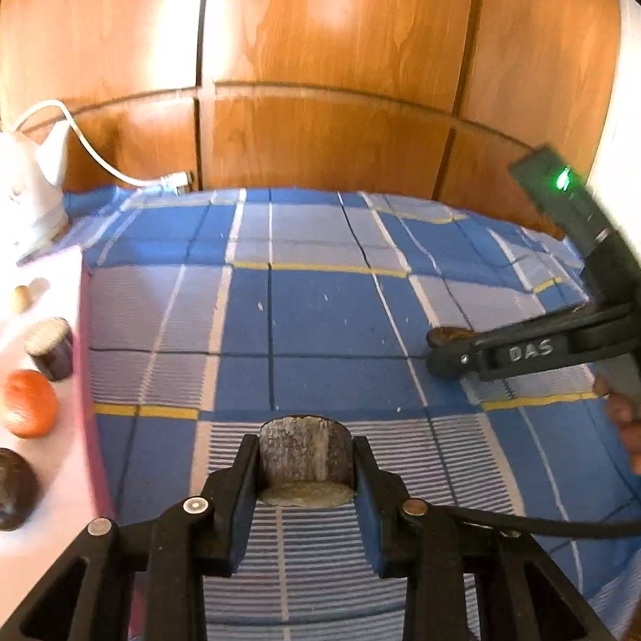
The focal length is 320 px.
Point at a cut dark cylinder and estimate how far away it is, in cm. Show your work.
Position in the image: (304, 452)
Edge pixels: (259, 461), (352, 461)
Size in the image = 352 − 259 = 93 px
True size ≈ 3.1 cm
Distance from the camera = focal length × true size ÷ size in the image = 320 × 3.1 ÷ 93 = 10.7 cm
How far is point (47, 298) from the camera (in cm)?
22.4
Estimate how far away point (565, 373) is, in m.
0.232
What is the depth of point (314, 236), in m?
0.334
